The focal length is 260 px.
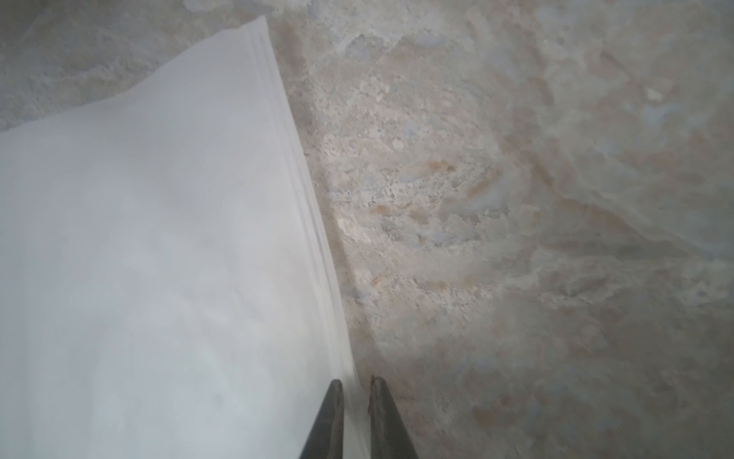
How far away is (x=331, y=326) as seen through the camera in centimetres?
10.6

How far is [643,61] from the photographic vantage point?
0.126m

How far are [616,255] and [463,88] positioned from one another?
98 millimetres

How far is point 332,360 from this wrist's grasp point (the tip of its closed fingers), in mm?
15

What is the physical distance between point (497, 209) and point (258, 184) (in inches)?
4.41

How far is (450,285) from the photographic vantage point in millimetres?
112

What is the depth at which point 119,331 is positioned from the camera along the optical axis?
102 mm

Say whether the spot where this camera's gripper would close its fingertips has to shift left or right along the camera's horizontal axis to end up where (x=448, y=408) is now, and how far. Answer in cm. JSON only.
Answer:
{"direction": "right", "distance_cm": 3.7}

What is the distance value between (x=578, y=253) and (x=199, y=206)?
171mm

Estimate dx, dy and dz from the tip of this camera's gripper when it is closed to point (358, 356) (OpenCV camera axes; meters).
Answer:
(0.000, -0.006, 0.013)

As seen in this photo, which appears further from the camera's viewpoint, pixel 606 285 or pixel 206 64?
pixel 206 64

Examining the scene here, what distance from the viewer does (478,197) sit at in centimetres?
11.8

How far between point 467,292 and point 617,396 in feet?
0.217

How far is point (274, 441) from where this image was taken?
0.097 meters

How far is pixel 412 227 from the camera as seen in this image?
0.385ft

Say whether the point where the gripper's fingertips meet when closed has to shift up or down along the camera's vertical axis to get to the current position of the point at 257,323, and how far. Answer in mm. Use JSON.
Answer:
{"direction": "up", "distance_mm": 21}

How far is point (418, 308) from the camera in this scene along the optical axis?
0.364 feet

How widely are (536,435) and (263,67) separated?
0.658 feet

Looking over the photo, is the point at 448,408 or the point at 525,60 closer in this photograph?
the point at 448,408

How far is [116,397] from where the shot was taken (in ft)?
0.322

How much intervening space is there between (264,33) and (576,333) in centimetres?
20.4

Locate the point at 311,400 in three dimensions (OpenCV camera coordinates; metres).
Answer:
(-0.017, 0.057, 0.100)

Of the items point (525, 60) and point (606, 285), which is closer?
point (606, 285)

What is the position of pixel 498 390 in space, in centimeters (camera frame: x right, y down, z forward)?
(5.7, 5.5, 10.3)

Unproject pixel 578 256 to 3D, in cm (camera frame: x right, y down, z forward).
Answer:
(9.6, 0.5, 11.1)
